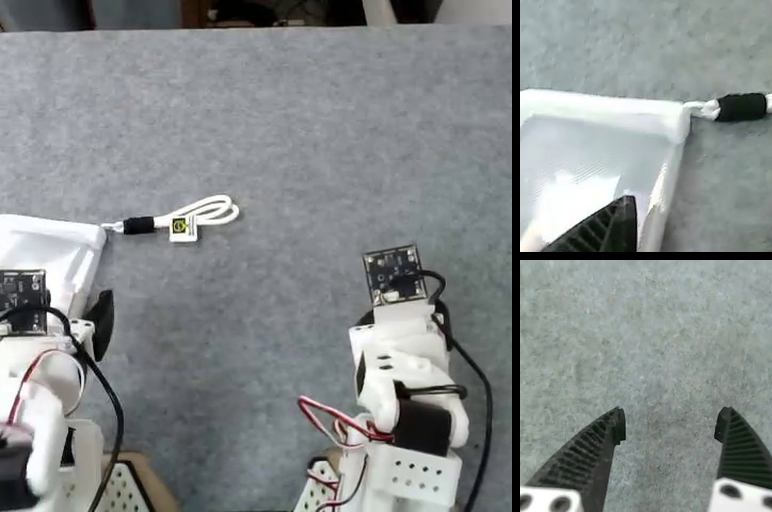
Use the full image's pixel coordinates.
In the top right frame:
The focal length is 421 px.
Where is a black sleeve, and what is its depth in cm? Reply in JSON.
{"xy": [743, 106], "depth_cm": 25.9}
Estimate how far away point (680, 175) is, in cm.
24.8
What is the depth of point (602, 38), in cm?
30.4
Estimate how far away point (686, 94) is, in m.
0.276
